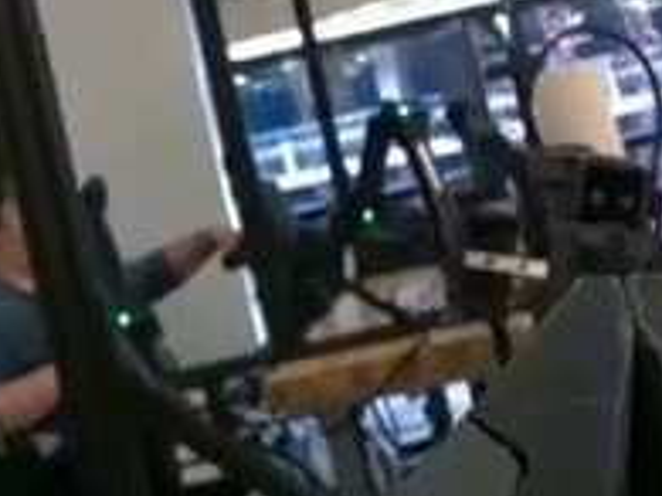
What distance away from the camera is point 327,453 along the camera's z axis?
7.181 ft

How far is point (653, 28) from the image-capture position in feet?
15.318

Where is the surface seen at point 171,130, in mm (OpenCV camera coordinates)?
(-616, -477, 4596)

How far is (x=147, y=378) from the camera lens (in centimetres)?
85.5

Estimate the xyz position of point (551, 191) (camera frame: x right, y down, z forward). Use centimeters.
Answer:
(14.9, -3.7, 73.0)

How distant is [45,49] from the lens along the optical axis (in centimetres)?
85.7

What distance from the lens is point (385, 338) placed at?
205.0 cm

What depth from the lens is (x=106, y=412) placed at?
0.844m

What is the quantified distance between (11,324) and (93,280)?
166.6 cm

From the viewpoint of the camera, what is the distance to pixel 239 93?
474.9 cm

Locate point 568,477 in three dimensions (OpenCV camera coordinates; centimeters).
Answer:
(1.4, 1.4, 6.7)

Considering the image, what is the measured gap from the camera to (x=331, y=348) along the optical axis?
6.824 ft

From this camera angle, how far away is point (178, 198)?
4.601 metres
